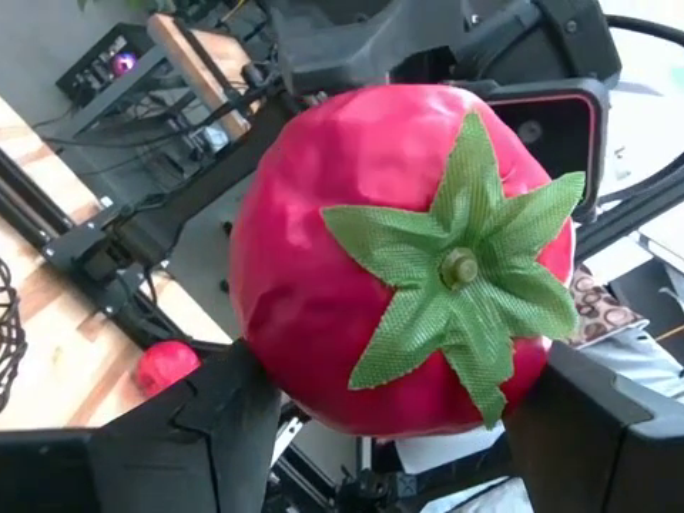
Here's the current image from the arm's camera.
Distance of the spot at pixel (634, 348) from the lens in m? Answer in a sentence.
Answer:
It's 2.03 m away.
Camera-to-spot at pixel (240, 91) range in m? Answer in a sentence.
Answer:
The depth is 2.01 m.
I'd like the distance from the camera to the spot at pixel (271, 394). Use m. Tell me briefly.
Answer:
Around 0.09 m.
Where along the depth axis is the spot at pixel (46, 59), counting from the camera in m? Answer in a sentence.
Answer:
I'd say 2.44 m.
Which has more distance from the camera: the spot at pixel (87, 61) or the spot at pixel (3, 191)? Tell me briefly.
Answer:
The spot at pixel (87, 61).
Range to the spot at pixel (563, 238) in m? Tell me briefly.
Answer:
0.08 m.
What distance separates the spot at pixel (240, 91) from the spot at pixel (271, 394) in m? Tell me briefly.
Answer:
~2.11 m
